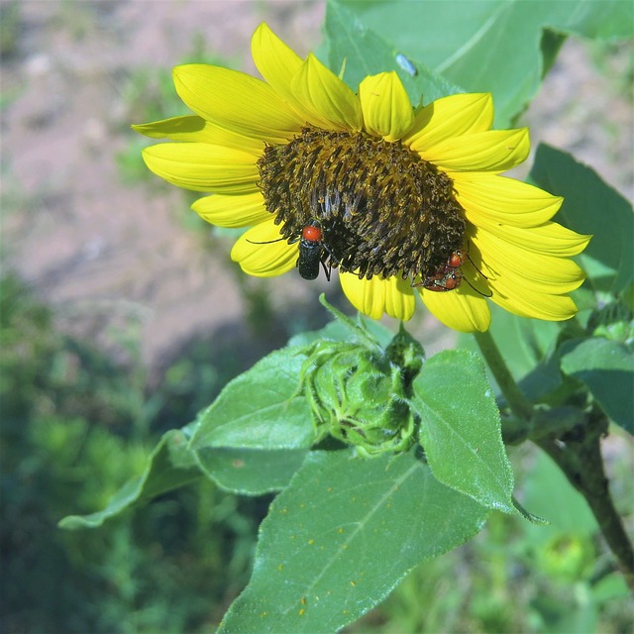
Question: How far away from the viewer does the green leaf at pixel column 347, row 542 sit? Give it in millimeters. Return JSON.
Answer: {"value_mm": 203}

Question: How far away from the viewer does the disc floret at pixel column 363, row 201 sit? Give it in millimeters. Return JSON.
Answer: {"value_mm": 200}

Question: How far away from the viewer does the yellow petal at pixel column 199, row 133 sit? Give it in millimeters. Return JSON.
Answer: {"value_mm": 199}

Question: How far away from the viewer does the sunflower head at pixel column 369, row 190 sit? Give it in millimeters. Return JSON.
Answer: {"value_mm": 199}

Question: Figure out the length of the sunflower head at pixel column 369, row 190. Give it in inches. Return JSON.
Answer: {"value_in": 3.0}

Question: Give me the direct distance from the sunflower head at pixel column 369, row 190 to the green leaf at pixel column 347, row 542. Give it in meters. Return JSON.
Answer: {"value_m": 0.058}

